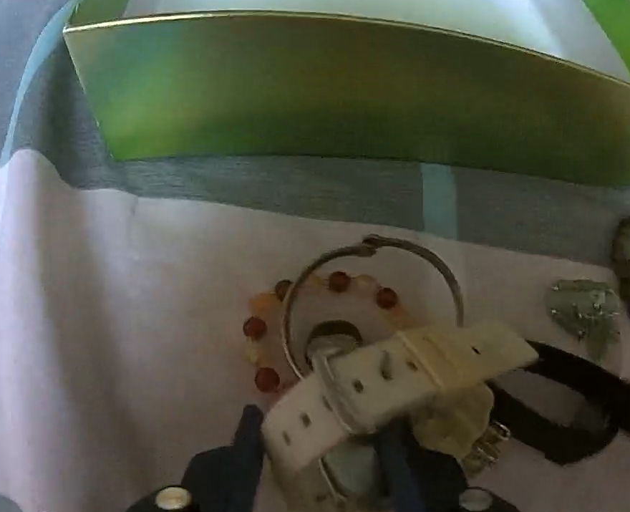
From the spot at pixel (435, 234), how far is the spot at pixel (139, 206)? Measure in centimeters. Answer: About 11.9 centimeters.
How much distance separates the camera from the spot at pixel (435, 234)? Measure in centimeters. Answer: About 17.6 centimeters.
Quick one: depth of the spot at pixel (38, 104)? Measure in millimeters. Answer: About 164 millimeters.
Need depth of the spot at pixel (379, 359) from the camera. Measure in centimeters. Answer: About 9.9 centimeters.
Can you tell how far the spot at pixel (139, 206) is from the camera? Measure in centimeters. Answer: About 16.3 centimeters.
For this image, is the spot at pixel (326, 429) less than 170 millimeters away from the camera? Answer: Yep.
